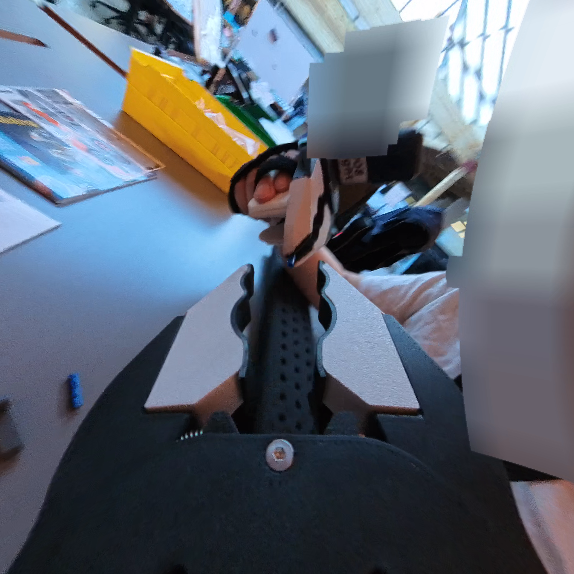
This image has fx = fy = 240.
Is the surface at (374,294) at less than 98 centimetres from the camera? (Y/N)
Y.
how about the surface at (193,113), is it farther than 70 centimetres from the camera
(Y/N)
N.
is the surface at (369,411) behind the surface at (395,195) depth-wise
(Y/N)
N.
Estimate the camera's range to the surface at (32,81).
Approximately 34 centimetres.
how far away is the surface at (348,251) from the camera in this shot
The depth is 120 centimetres.
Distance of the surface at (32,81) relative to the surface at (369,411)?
58 centimetres or so.
